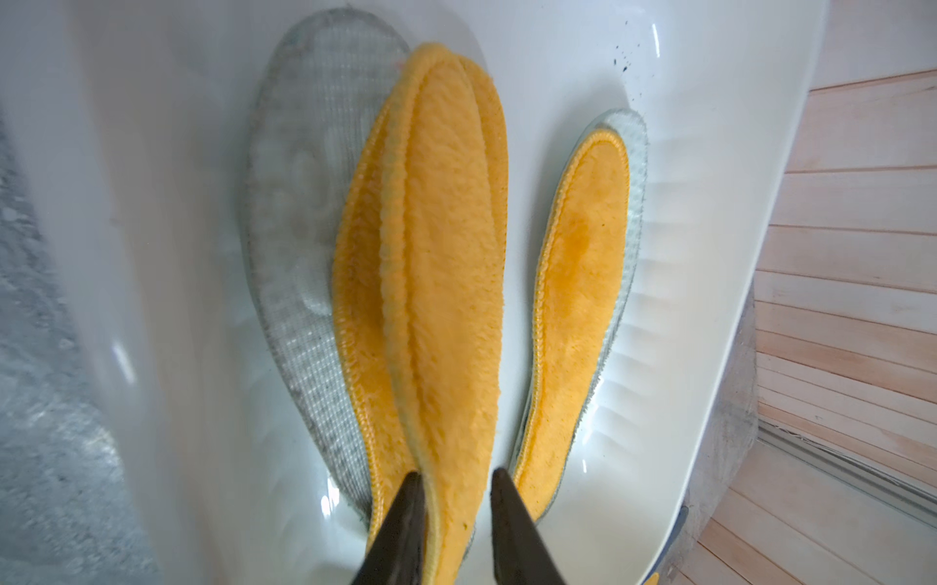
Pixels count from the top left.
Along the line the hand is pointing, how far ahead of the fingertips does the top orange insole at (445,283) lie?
25 mm
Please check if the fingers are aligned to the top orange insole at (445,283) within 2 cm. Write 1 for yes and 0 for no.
0
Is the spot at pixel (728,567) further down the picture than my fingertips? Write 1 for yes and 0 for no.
1
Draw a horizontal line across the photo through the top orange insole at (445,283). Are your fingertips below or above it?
below
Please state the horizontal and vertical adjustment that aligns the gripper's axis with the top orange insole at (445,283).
left: 4 mm, then up: 49 mm
